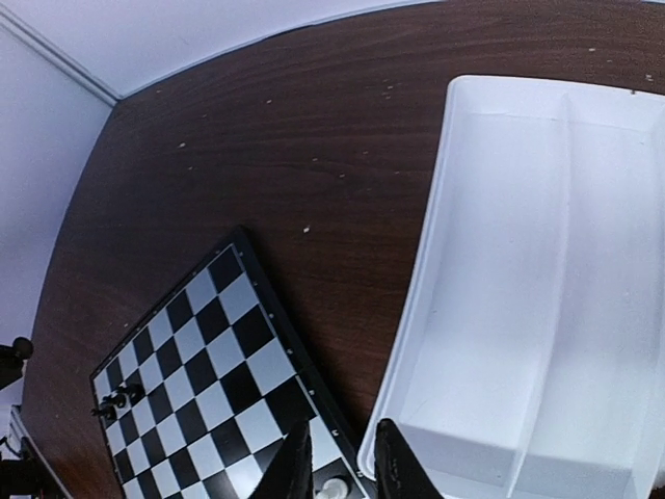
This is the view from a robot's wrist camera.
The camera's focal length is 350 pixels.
pixel x=620, y=319 or pixel x=232, y=373 nearer to camera
Answer in a sentence.
Answer: I'd say pixel x=620, y=319.
is pixel x=92, y=75 further away than 34 centimetres from cam
Reply YES or NO.
Answer: YES
What's the depth of pixel x=579, y=214 in this frame, in cm? Answer in a sentence.
Answer: It's about 19.5 centimetres away.
Pixel x=360, y=141 — depth, in cm? Tell me briefly.
Answer: About 29.6 centimetres from the camera.
whats closer to the camera pixel x=207, y=272 or pixel x=64, y=341
Answer in a sentence.
Answer: Pixel x=207, y=272 is the nearer one.
What's the 3D distance pixel x=579, y=214 to pixel x=360, y=141, in cm? Tell me briefly.
Answer: 18.6 centimetres or so.
